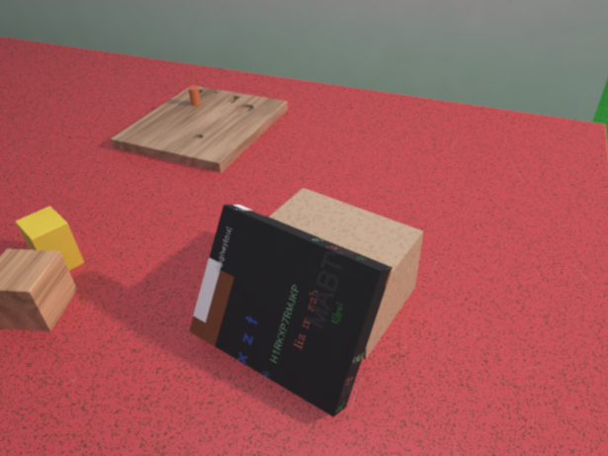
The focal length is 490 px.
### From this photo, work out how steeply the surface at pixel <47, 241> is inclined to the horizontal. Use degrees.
90

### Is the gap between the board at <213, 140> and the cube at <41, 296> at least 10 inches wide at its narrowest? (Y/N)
N

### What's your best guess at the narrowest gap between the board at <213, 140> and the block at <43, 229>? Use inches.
5

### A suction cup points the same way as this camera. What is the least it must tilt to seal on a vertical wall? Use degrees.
39

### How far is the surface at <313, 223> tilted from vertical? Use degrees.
90

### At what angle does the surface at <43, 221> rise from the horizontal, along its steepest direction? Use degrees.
0

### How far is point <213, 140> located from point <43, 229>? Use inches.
8

